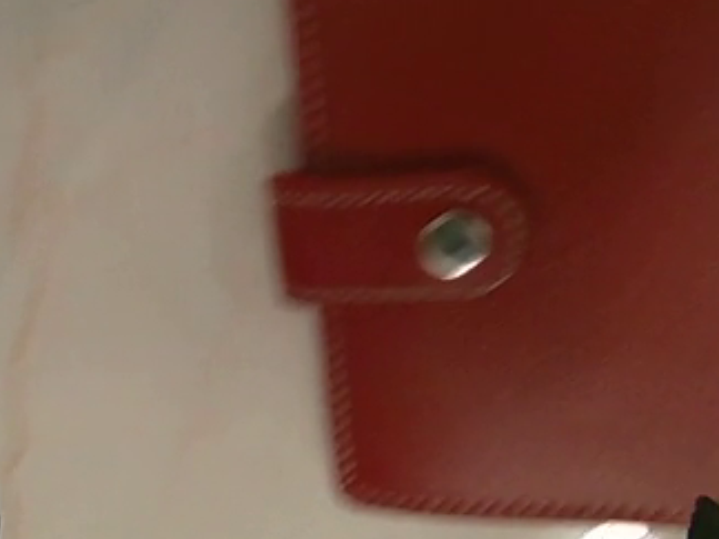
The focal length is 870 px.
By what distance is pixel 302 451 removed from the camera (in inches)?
6.64

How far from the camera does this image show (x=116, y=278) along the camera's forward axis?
163 mm

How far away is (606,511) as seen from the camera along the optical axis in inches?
5.87

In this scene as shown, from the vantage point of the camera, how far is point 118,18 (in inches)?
5.90

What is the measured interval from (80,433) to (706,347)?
0.12 metres

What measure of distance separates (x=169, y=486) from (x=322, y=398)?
3.7 cm

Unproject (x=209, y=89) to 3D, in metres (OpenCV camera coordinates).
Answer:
(-0.026, -0.032, 0.151)

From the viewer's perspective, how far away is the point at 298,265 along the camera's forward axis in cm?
14.4

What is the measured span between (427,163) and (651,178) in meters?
0.03

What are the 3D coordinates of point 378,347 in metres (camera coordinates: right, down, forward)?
(0.003, 0.013, 0.147)

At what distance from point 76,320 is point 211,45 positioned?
59 millimetres

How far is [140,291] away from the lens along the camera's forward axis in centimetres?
16.3

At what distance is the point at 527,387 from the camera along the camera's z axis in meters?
0.14

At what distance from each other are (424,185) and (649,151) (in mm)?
33

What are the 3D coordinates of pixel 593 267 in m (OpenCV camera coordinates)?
(0.036, 0.000, 0.136)

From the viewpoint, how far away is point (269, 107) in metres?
0.15

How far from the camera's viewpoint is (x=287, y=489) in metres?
0.17

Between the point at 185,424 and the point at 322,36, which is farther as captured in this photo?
the point at 185,424

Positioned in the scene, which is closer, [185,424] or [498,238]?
[498,238]

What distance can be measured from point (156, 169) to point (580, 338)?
79mm

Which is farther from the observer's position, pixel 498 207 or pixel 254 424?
pixel 254 424
